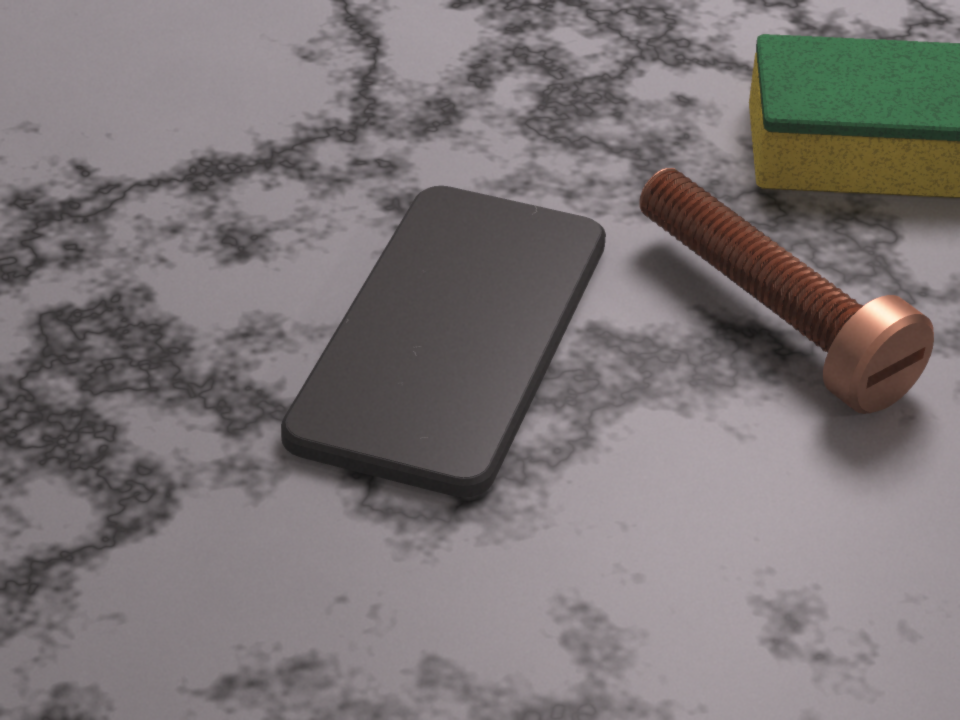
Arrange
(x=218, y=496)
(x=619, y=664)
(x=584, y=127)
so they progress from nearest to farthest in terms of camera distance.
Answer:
(x=619, y=664) → (x=218, y=496) → (x=584, y=127)

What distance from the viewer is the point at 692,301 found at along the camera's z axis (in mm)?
798

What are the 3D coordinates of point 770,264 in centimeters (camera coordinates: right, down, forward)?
(9.7, -3.2, 77.2)

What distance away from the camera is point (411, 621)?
680mm

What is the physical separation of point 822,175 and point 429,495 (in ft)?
0.703

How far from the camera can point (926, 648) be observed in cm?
67.9

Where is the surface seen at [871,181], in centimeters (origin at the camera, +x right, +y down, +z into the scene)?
(14.2, -6.5, 84.2)

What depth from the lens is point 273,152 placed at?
85.6 cm

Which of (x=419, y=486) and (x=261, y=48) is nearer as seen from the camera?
(x=419, y=486)

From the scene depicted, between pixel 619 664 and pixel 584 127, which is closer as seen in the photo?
pixel 619 664

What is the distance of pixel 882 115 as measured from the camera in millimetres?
831

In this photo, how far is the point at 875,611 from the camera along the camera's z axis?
0.689 m

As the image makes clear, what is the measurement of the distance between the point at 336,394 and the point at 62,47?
0.787 ft

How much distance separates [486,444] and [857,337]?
0.122 meters

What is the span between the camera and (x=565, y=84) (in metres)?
0.897

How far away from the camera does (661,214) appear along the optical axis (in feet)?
2.632

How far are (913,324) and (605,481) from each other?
11.0 centimetres
